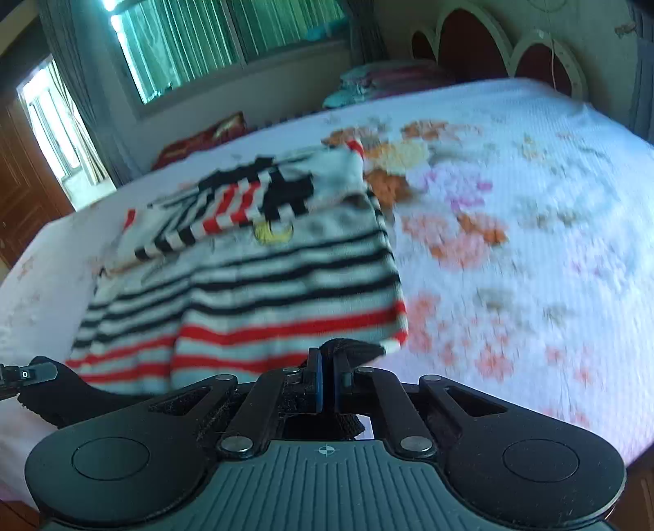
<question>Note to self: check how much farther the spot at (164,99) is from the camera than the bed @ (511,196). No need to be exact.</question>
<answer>Close to 129 centimeters.</answer>
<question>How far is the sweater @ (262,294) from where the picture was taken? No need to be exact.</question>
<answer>It's roughly 31 centimeters from the lens.</answer>
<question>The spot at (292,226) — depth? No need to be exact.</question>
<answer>The camera is 38 centimeters from the spot at (292,226).</answer>
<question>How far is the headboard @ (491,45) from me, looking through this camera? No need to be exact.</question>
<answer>88 centimeters.</answer>
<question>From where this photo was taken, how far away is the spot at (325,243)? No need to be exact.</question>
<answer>34 centimeters or so.</answer>
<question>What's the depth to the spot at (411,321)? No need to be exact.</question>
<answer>The camera is 25 centimeters from the spot at (411,321).</answer>
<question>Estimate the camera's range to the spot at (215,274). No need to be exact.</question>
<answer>It's 34 centimeters away.</answer>
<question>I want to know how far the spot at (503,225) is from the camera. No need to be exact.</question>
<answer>30 centimeters or so.</answer>
